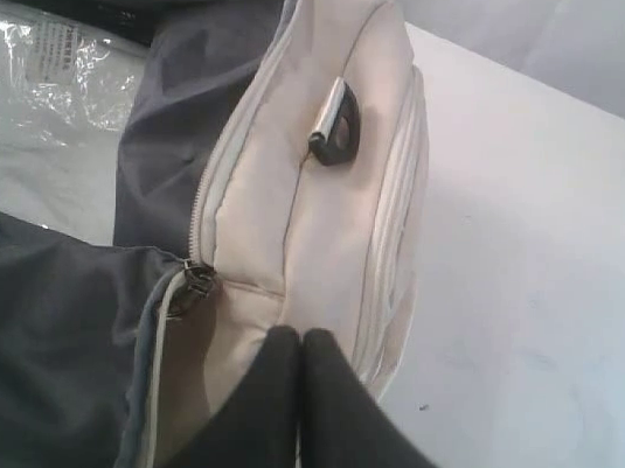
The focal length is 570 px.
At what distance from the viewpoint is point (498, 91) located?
2.088 feet

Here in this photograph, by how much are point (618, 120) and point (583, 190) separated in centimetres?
14.1

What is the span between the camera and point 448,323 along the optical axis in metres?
0.445

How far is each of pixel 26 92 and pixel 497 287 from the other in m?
0.392

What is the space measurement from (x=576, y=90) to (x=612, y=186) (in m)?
0.208

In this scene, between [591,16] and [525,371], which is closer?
[525,371]

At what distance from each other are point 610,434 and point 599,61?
46.9cm

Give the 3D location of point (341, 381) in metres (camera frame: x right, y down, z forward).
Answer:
(0.005, 0.024, 0.094)

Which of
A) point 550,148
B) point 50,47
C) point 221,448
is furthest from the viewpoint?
point 550,148

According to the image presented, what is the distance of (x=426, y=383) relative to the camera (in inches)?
16.25

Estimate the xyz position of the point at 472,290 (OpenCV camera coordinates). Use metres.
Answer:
(0.129, 0.045, 0.469)

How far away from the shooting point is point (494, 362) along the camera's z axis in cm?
43.5

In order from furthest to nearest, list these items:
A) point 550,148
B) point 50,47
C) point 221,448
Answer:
1. point 550,148
2. point 50,47
3. point 221,448

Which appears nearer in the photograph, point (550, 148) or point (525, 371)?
point (525, 371)

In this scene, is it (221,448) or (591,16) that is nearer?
(221,448)

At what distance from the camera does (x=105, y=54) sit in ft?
1.419

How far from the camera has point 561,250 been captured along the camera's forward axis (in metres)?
0.516

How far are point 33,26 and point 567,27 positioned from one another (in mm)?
581

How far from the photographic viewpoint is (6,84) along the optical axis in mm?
413

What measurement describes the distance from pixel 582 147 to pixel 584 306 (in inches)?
8.01

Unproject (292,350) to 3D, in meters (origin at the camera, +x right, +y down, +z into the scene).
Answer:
(-0.004, 0.021, 0.104)

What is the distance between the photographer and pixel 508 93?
0.638 metres

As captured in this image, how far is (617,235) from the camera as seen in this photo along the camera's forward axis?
54.3cm
